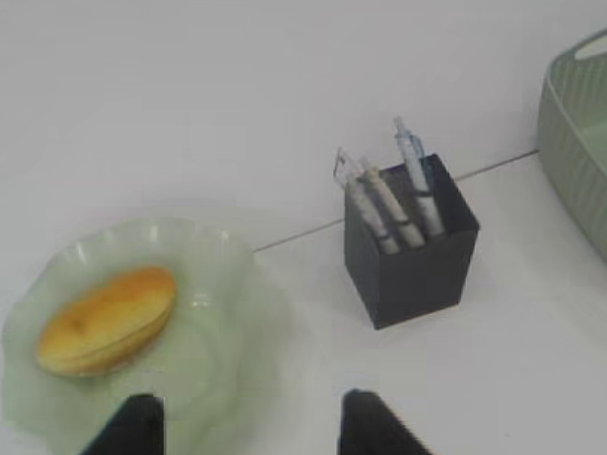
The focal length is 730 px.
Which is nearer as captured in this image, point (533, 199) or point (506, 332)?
point (506, 332)

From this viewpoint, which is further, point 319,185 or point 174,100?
point 174,100

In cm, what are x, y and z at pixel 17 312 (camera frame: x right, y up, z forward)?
(-21.8, -6.5, 54.0)

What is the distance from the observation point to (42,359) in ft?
1.669

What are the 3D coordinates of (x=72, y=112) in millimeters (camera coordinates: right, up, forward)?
(-233, 117, 727)

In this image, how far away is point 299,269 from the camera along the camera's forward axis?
61.4cm

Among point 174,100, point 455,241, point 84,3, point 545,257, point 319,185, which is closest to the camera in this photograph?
point 455,241

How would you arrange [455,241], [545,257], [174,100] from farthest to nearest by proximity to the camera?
[174,100] > [545,257] > [455,241]

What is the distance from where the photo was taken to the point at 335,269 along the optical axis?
613mm

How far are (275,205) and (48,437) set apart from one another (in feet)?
0.903

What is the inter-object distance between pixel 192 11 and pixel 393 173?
37.7 centimetres

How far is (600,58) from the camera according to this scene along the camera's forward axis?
636mm

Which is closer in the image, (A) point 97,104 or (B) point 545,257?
(B) point 545,257

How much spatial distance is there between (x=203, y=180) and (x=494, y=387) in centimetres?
30.7

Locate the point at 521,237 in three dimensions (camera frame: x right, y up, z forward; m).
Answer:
(0.178, -0.008, 0.623)

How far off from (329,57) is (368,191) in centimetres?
27.0

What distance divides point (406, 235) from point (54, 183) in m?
0.353

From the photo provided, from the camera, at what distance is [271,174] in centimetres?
67.2

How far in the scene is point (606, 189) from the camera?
55.1cm

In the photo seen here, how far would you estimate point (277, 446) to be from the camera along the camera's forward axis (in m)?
0.531

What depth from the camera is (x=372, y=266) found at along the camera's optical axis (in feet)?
1.717

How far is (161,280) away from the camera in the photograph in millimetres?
560

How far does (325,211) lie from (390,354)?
14.4cm
